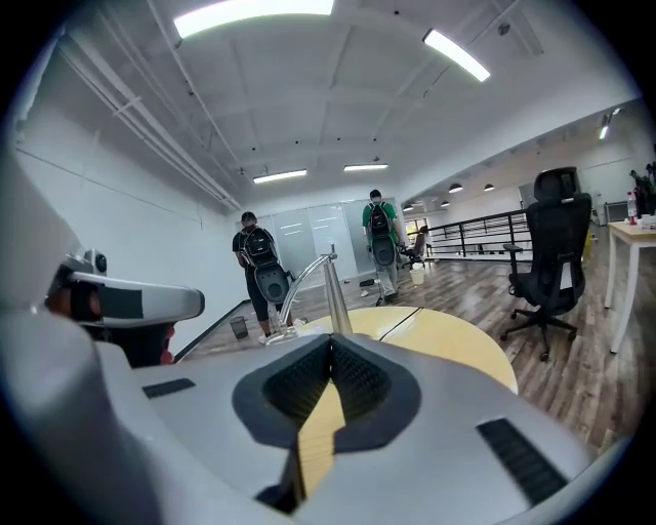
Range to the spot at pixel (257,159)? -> Estimated at 324.6 cm.
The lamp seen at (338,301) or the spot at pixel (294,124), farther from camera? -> The spot at pixel (294,124) is deeper.
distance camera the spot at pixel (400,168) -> The depth is 452.3 cm.
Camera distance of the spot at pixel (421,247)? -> Maybe 356.6 cm.
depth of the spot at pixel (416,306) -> It's roughly 186.9 cm from the lens.
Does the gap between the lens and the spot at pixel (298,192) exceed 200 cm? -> Yes.
